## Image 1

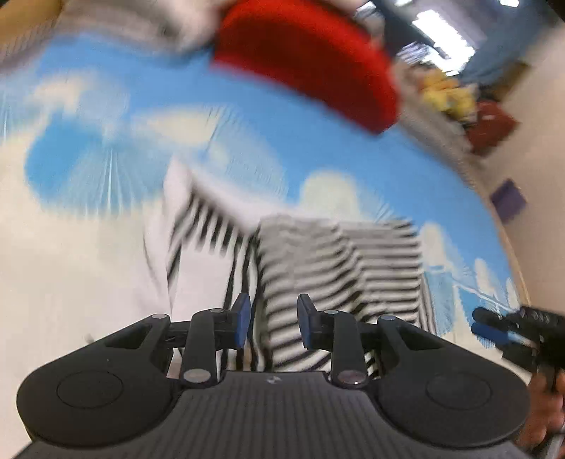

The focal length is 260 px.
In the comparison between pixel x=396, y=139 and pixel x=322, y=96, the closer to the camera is pixel x=322, y=96.
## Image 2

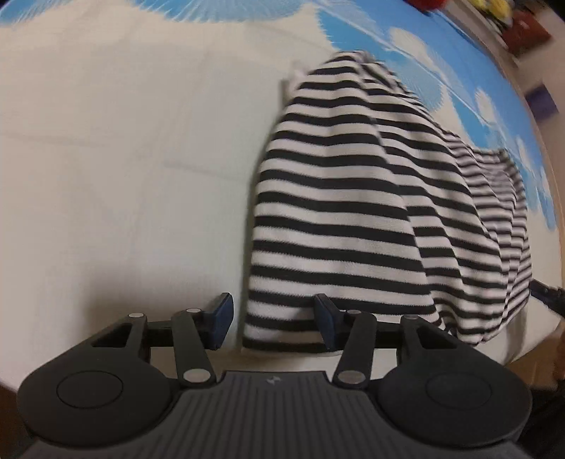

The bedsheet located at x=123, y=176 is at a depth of 16.9 centimeters.
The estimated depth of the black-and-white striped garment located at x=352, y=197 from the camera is 18.1 centimeters.
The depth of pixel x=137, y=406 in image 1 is 4.4 centimeters.
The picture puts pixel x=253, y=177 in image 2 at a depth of 20.3 centimeters.
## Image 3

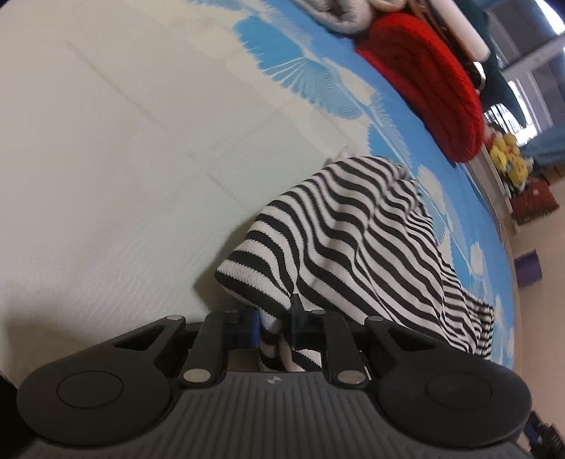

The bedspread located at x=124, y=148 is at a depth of 16.4 centimeters.
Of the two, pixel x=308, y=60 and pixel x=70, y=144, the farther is pixel x=308, y=60.
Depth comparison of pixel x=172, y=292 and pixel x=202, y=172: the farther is pixel x=202, y=172.
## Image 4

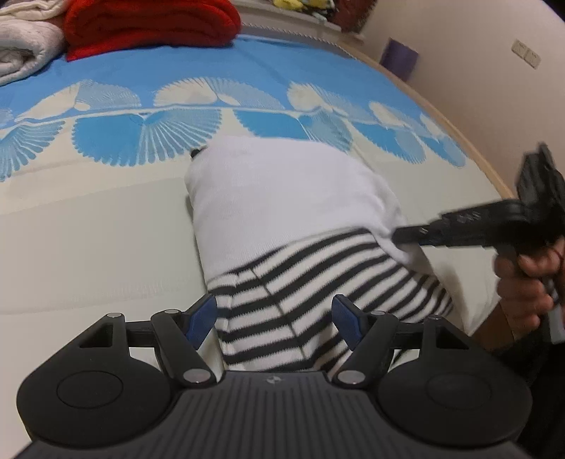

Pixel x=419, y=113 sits 87.7 centimeters from the camera.
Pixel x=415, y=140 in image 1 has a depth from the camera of 93.8 centimeters.
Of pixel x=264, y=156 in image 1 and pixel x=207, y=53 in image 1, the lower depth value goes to pixel x=264, y=156 in image 1.
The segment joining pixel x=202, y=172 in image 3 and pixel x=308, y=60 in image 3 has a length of 33.8 centimeters.
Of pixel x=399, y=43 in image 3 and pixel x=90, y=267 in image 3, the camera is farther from pixel x=399, y=43 in image 3.
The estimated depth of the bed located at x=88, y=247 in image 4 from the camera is 22.8 centimeters.
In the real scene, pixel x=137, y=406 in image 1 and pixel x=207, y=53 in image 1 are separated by 78.3 centimeters, point to point.
